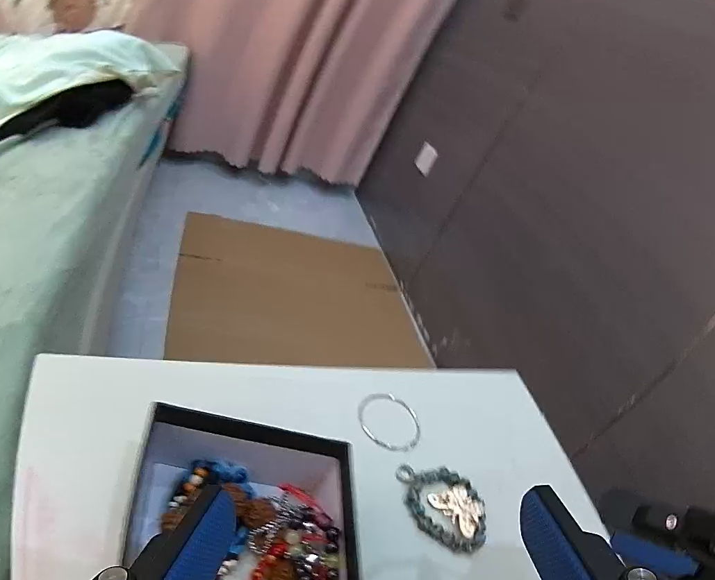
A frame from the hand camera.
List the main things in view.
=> There is a white table with a box of beaded jewellery, a silver ring-shaped bangle and a beaded bracelet with a butterfly, plus a bed, a pink curtain, a flat piece of cardboard and a dark wall.
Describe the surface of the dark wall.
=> The wall is mostly plain and dark, with thin seam lines running across it.
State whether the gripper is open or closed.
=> The gripper is open, with its two blue fingers spread well apart.
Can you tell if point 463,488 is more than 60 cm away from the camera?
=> no
